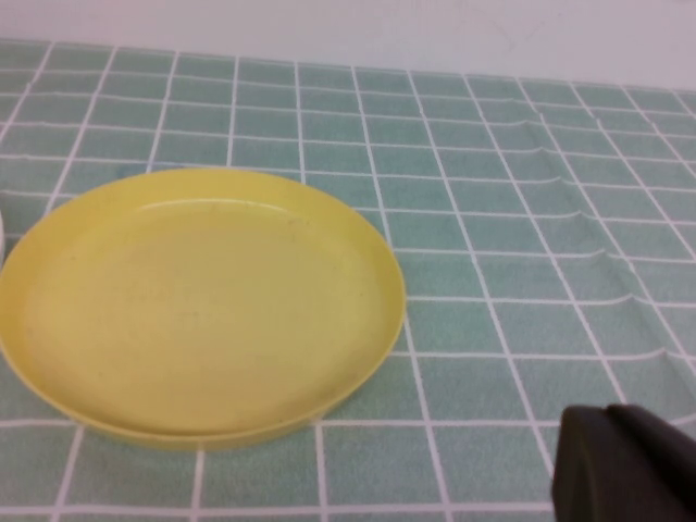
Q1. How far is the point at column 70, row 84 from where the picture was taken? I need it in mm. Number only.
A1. 474

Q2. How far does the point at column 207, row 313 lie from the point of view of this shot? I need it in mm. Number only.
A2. 321

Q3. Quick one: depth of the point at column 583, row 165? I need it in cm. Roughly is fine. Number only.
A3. 48

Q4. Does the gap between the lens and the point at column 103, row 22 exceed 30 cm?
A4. Yep

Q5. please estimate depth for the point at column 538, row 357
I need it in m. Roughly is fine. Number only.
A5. 0.33

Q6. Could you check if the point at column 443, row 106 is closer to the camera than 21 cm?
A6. Nope

